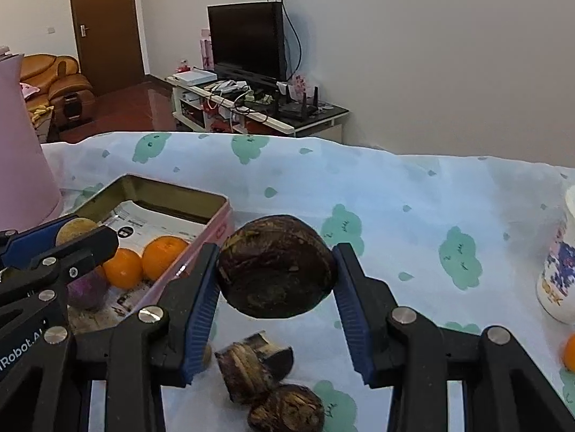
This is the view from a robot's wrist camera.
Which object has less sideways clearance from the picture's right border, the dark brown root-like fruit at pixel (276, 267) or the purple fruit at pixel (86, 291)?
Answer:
the dark brown root-like fruit
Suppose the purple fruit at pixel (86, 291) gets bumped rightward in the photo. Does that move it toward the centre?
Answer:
yes
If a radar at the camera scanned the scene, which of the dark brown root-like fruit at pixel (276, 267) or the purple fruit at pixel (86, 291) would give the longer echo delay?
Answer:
the purple fruit
